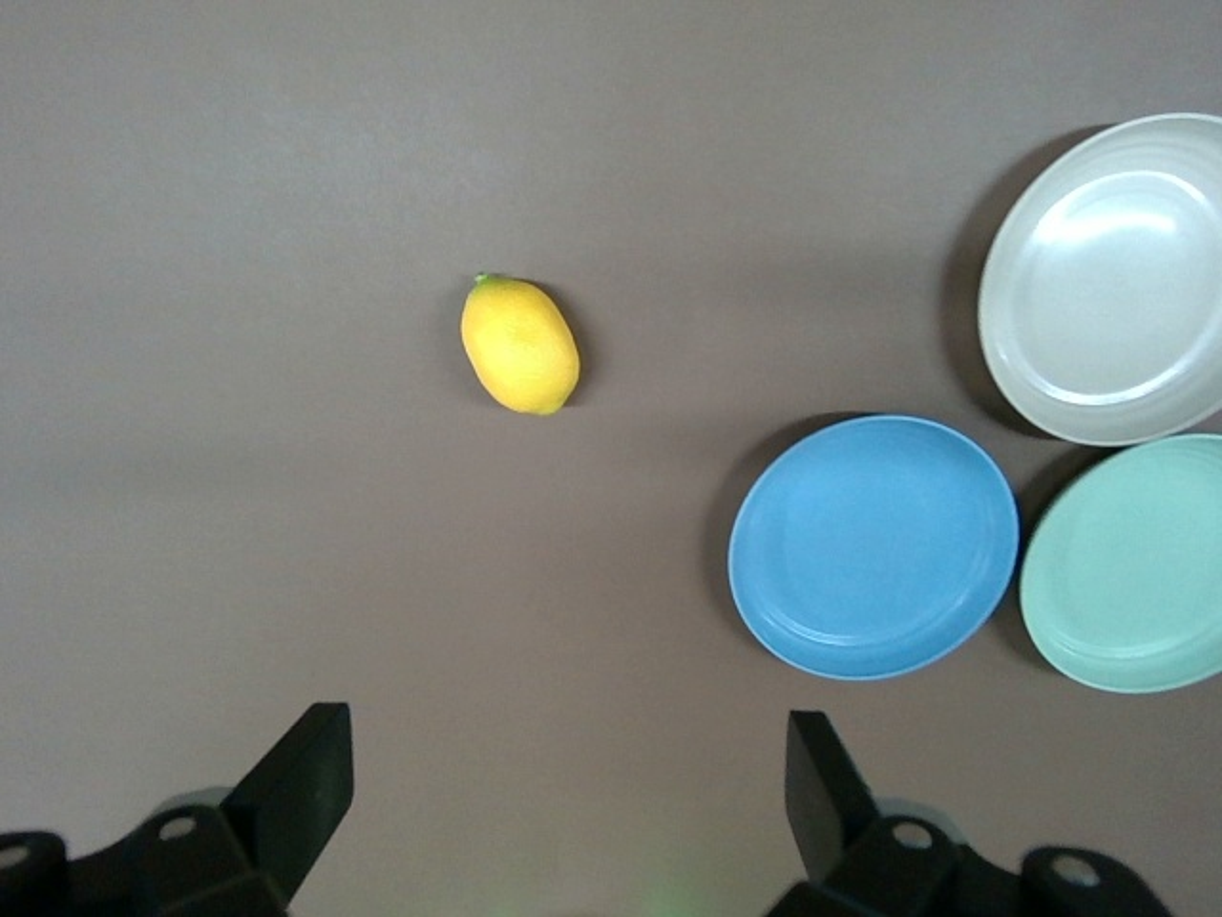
When sorting by increasing size, is it an error if the lemon comes earlier than the blue plate located at (875, 535)? No
Would a gripper starting at the left edge of the image have less or more risk of hitting the blue plate located at (875, 535) than one at the right edge? Less
To hold on to the blue plate located at (875, 535) for as long as possible while panning, which way should the camera go, right or left? Right
Which one would leave more free room on a small plate if set down on it, the lemon or the blue plate located at (875, 535)? The lemon
